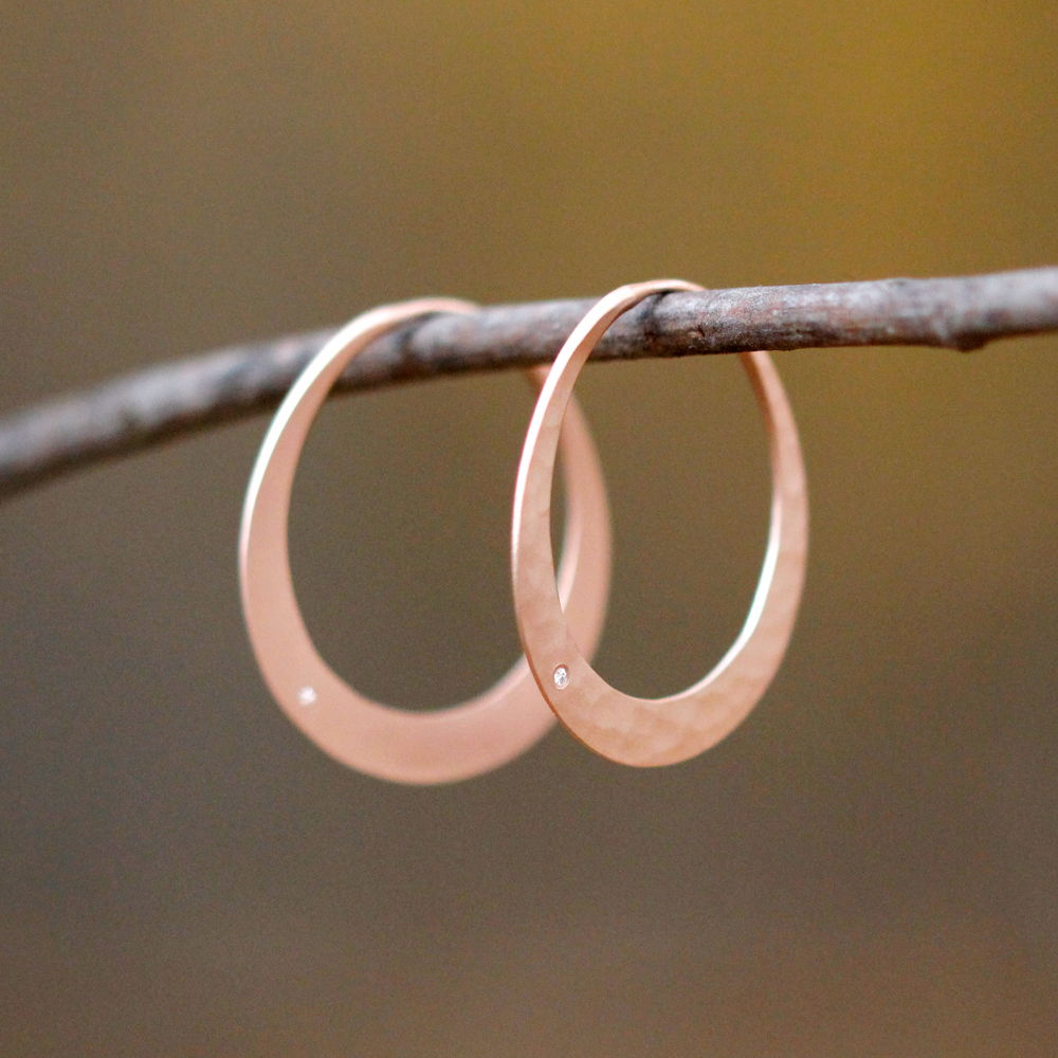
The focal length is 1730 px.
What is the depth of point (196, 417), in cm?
16.4
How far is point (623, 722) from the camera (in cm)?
11.2
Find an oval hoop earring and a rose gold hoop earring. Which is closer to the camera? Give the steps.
Oval hoop earring: at (315, 679), depth ≈ 12.9 cm
Rose gold hoop earring: at (549, 626), depth ≈ 10.8 cm
Depths: 10.8 < 12.9
Closer to the camera: rose gold hoop earring
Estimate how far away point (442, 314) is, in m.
0.134
